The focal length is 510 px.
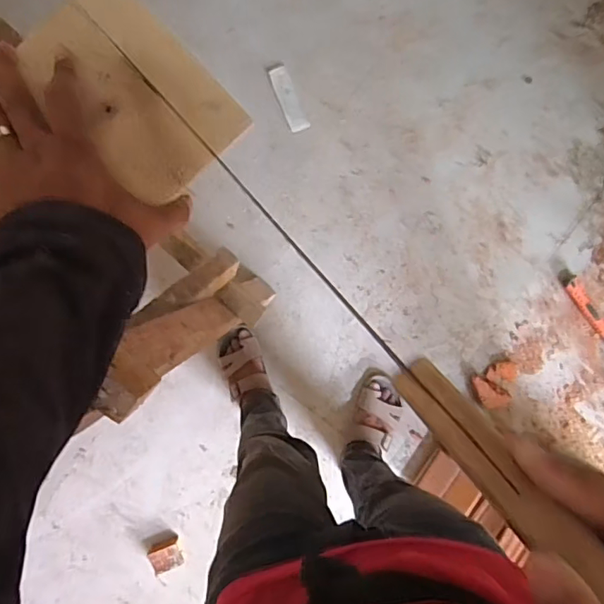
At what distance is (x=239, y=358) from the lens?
1201 mm

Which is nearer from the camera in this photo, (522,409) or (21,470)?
(21,470)

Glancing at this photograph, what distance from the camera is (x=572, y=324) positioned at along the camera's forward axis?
1.24m

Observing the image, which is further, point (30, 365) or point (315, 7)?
point (315, 7)

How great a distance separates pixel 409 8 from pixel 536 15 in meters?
0.29

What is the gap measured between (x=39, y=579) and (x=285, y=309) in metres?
0.90

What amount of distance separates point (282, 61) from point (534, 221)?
71.0 cm

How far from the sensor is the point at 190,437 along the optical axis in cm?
124.7

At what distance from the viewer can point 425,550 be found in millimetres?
415

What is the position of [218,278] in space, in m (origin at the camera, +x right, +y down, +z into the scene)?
(-0.136, -0.038, 0.828)

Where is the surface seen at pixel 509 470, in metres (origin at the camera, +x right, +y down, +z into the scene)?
(0.085, 0.069, 0.208)

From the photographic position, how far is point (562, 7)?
1.18 m

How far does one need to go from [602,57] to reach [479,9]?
0.31 metres

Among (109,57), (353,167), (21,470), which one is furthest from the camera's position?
(353,167)

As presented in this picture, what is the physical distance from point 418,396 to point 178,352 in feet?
1.52

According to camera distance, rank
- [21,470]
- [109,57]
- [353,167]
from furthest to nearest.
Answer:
[353,167] > [109,57] > [21,470]

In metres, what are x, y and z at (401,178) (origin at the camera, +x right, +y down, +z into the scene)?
(0.242, -0.300, 1.233)

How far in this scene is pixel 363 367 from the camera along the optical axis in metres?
1.24

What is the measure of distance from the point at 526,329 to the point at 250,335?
65.8 centimetres

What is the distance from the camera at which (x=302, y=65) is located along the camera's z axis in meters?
1.19

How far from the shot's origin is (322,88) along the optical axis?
1.20 meters

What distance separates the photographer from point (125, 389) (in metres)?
0.45
